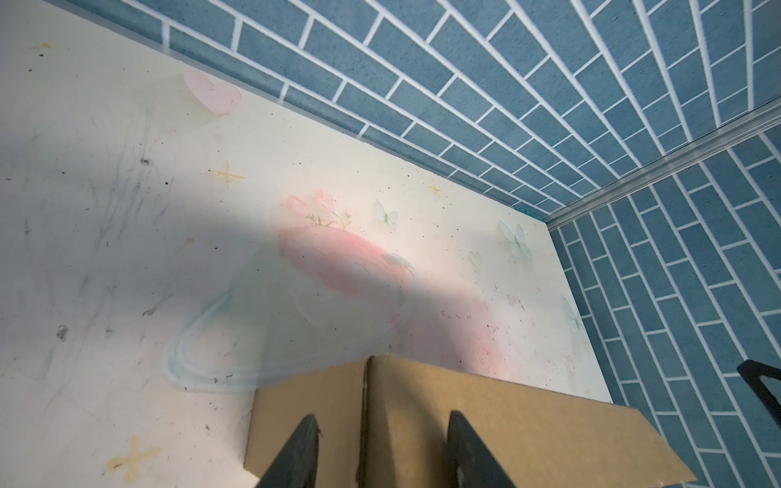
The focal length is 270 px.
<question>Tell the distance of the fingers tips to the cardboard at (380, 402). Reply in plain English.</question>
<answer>The straight-line distance between the gripper tips and the cardboard at (380, 402) is 0.007 metres.</answer>
